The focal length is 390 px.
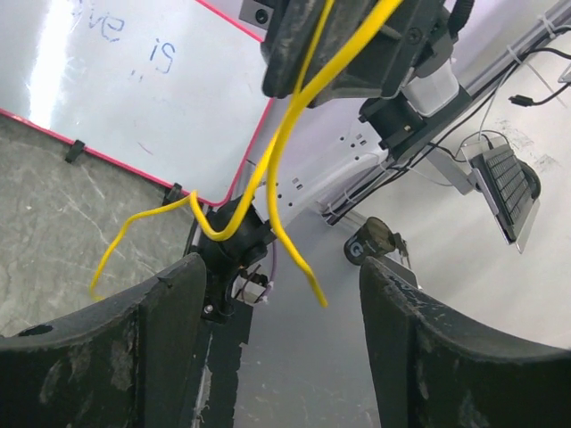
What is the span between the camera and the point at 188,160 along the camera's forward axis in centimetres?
64.2

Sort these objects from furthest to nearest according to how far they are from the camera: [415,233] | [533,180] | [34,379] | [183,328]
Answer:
[415,233], [533,180], [183,328], [34,379]

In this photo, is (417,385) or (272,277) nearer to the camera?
(417,385)

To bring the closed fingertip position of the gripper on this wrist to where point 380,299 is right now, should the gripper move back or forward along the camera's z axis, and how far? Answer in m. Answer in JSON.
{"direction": "back", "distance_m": 0.039}

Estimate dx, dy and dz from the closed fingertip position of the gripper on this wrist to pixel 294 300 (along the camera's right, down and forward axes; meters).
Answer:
(0.019, 0.135, 0.538)

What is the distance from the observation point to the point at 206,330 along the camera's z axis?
55.0cm

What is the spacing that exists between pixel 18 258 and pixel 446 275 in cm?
140.2

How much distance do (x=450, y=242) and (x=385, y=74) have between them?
51.29 inches

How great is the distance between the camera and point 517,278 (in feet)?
4.983

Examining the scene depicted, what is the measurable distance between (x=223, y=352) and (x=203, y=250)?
157mm

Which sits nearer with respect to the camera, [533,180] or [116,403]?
[116,403]

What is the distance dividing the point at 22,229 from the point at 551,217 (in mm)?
1448

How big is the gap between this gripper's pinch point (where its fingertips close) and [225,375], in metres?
0.434

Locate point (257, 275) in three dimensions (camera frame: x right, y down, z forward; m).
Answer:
(-0.046, 0.103, 0.645)

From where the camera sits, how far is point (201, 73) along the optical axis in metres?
0.637

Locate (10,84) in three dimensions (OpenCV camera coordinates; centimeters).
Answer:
(-38.3, -18.1, 54.4)

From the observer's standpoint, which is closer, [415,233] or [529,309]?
[415,233]

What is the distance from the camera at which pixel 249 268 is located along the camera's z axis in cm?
64.0

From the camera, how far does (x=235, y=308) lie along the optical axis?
59.7 cm

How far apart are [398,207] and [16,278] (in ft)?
3.259

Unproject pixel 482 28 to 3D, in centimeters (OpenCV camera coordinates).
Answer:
(38.7, -36.6, 74.1)

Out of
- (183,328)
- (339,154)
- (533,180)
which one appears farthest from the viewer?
(533,180)

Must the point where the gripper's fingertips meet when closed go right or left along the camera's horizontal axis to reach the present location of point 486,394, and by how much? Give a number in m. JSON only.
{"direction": "right", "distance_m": 0.030}

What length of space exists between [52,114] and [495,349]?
648mm

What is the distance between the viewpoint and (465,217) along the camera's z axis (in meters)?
1.240

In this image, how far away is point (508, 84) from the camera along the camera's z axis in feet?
2.910

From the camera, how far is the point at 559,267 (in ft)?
4.832
